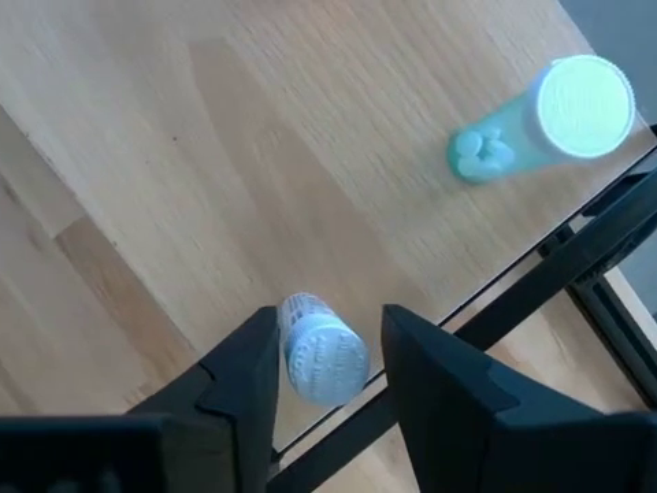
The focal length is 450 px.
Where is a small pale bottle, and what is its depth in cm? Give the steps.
Pixel: (326, 369)
Endpoints: (289, 379), (345, 323)
Size in pixels = sqrt((345 - 289)^2 + (379 - 323)^2) = 79 px
Actual size ≈ 1.7 cm
Distance = focal length * actual size / size in pixels = 450 * 1.7 / 79 = 9.7 cm
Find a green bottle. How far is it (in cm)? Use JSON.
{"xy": [546, 125], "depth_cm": 11.1}
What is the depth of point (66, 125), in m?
0.163
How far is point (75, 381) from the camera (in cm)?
30.9
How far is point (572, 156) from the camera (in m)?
0.113
